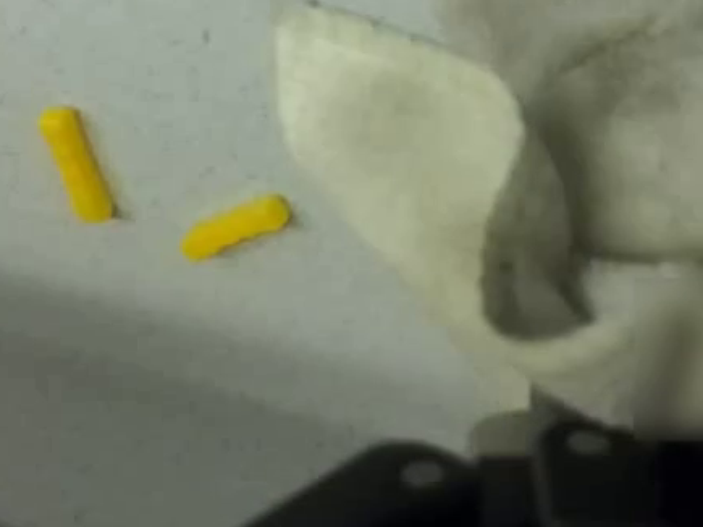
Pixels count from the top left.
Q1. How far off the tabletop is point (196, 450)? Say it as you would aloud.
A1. Thirty-four millimetres.

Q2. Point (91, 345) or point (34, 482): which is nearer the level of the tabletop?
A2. Point (91, 345).

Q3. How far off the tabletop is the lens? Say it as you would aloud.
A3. Three hundred thirty-eight millimetres.

